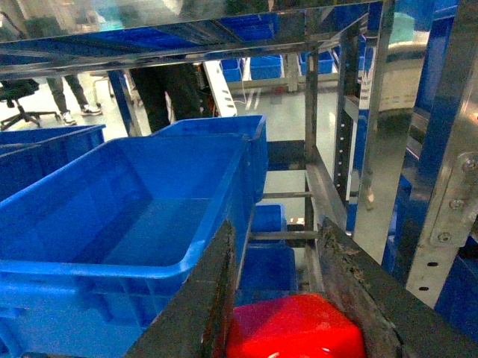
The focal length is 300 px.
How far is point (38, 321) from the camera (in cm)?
34.8
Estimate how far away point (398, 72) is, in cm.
23.9
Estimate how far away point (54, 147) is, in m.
0.921
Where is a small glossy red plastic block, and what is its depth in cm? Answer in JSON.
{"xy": [295, 328], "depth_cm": 7.4}
